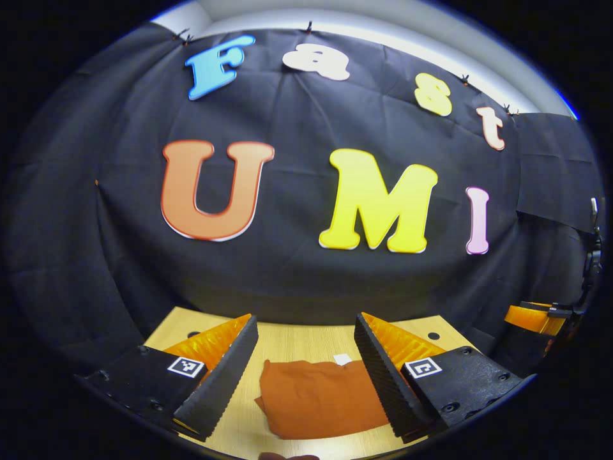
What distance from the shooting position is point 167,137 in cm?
47.9

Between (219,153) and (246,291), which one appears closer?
(219,153)

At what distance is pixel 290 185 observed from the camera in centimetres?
55.7

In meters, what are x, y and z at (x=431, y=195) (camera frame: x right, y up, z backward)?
(0.421, 0.136, -0.587)

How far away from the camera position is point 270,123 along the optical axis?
51.9cm

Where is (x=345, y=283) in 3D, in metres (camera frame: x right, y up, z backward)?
(0.123, -0.196, -0.625)

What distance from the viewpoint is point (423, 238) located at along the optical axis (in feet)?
2.013

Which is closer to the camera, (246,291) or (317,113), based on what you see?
(317,113)

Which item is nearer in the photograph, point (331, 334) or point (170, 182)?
point (170, 182)

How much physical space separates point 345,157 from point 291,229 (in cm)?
28.4

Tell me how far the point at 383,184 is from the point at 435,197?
20.8cm

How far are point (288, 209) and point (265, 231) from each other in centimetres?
9.6

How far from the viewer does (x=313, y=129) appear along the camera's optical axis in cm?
53.2

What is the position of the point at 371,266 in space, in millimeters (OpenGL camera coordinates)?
(208, -130, -617)

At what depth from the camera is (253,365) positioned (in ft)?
1.410

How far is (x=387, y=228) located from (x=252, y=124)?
1.783 feet

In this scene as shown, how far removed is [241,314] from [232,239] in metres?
0.308

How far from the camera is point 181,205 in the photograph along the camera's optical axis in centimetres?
52.7

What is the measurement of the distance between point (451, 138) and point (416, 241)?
480mm

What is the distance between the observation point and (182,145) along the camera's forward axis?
1.634 ft

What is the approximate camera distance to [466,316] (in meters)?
0.732
